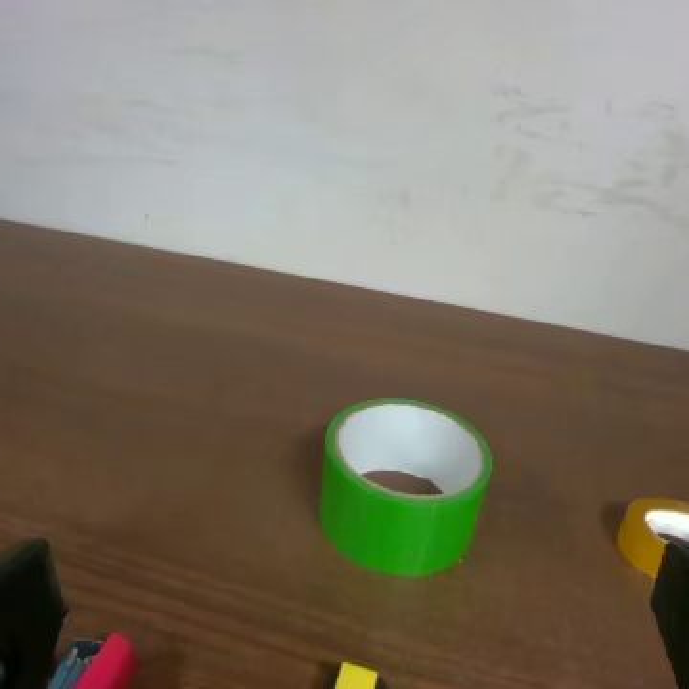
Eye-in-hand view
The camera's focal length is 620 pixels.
> If the column index for the small yellow tape roll @ (659, 517) were accidentally copied from the green tape roll @ (402, 533), would it be too small or too large, with columns numbered left to right?
too small
> After the small yellow tape roll @ (659, 517) and the green tape roll @ (402, 533) trade places, the small yellow tape roll @ (659, 517) ends up on which side of where it started in the image, right or left?
left
